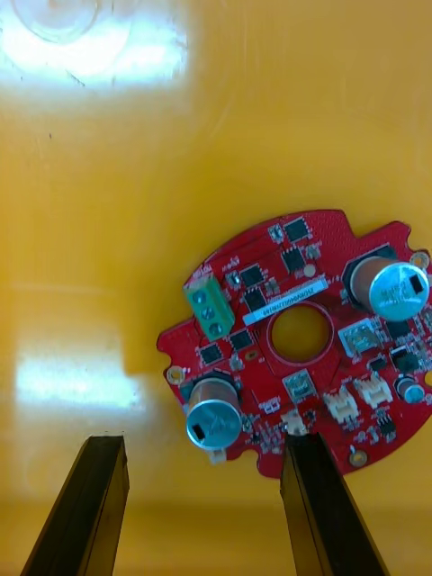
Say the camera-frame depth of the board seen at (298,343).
Somewhere near 11.9 centimeters.

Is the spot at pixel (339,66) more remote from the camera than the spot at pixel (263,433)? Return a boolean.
false

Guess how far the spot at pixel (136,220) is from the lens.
Its depth is about 10.6 centimeters.

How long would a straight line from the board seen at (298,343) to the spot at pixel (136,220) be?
The distance is about 6.6 centimeters.

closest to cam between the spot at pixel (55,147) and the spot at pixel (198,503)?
The spot at pixel (55,147) is closer to the camera.

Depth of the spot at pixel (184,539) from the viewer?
Roughly 15.1 centimeters.

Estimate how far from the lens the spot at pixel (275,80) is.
About 9.5 centimeters from the camera.

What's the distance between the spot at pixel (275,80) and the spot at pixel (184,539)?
Just about 17.8 centimeters.

